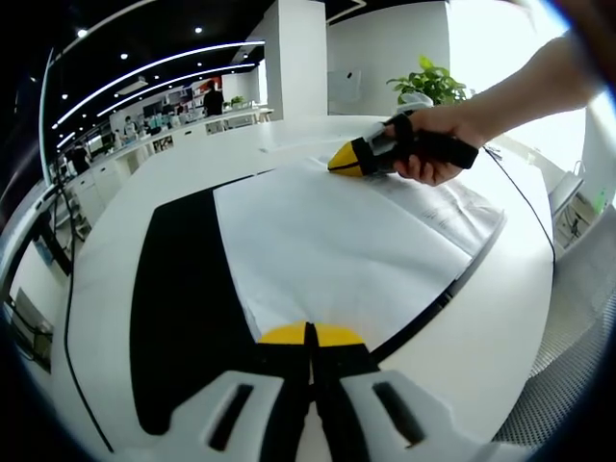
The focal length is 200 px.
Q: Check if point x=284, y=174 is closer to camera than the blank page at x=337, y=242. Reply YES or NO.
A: NO.
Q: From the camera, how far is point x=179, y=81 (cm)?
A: 399.0 cm.
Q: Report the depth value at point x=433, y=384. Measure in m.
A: 0.079 m.
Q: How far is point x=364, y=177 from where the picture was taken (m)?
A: 0.276 m.
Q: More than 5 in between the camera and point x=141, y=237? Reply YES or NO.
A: YES.
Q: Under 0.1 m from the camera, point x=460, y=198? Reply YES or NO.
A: NO.
